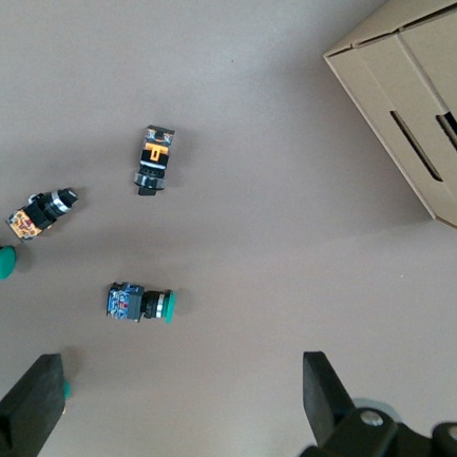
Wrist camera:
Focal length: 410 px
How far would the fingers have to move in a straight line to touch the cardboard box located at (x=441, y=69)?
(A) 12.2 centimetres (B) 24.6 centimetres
(B) 24.6 centimetres
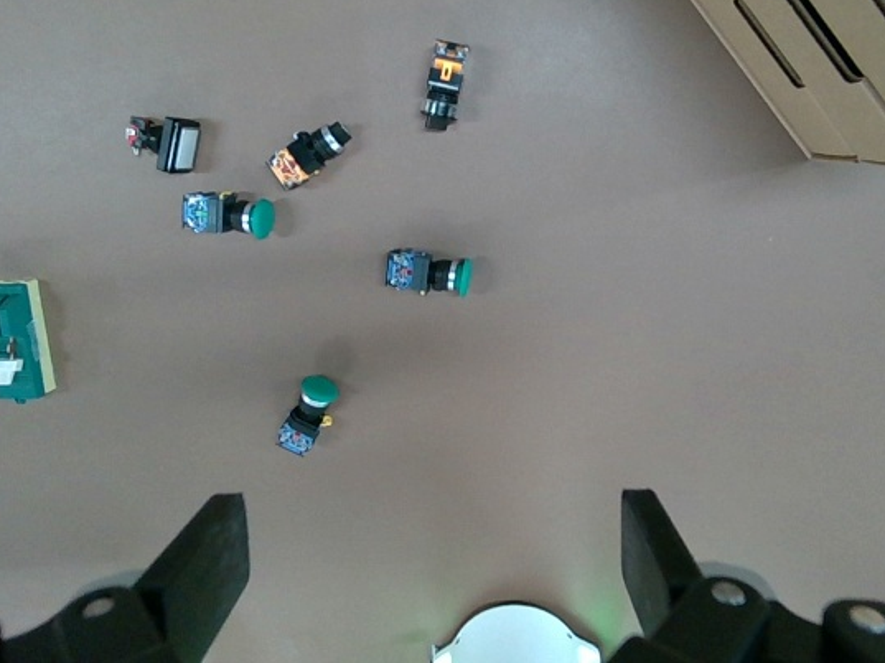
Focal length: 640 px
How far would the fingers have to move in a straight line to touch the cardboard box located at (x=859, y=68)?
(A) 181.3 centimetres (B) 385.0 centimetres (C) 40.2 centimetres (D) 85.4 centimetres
(C) 40.2 centimetres
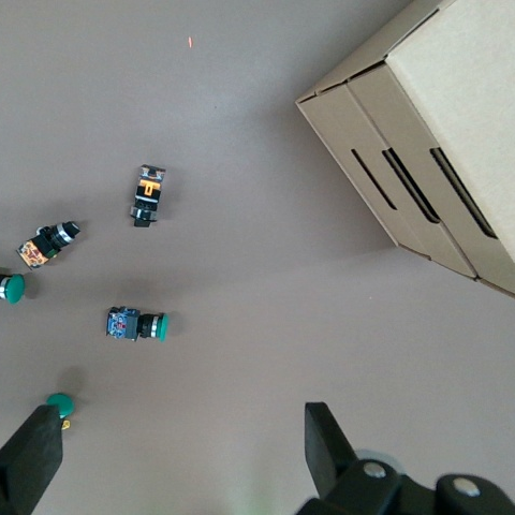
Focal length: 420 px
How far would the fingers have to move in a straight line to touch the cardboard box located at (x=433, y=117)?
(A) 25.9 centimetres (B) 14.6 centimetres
(A) 25.9 centimetres
